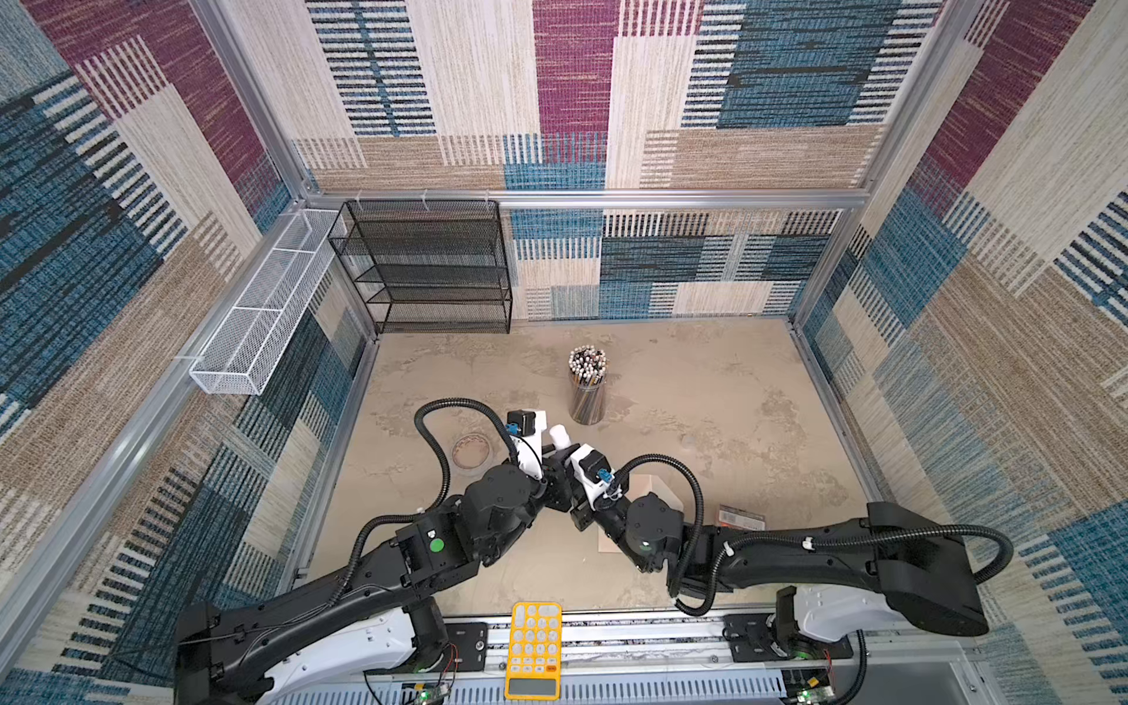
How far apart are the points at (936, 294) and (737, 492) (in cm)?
51.3
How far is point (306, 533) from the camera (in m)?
0.934
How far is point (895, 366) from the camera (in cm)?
90.6
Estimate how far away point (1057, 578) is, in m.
0.613
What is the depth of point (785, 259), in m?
1.119
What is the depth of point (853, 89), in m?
0.811
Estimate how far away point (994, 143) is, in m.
0.677
